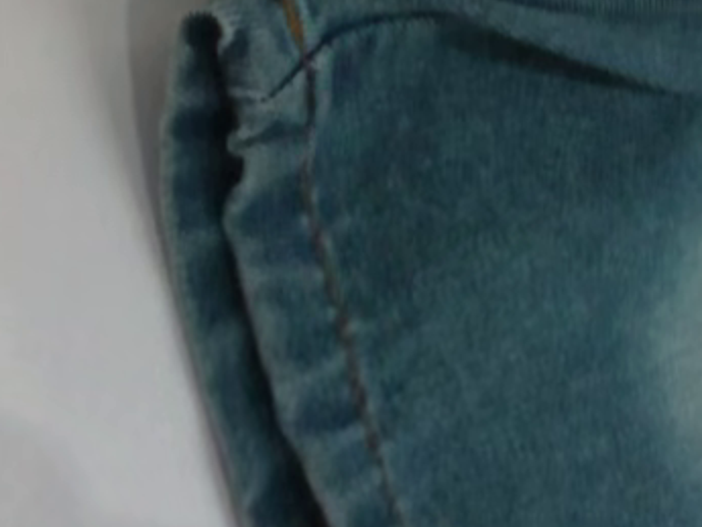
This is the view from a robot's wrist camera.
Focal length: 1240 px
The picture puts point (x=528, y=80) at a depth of 22.6 centimeters.
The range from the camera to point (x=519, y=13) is 20.8 centimeters.
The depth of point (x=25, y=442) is 16.9 centimeters.
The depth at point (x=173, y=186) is 18.1 centimeters.
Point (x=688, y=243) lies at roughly 24.6 centimeters from the camera.
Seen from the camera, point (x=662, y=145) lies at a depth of 24.5 centimeters.
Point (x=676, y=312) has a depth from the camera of 24.3 centimeters.
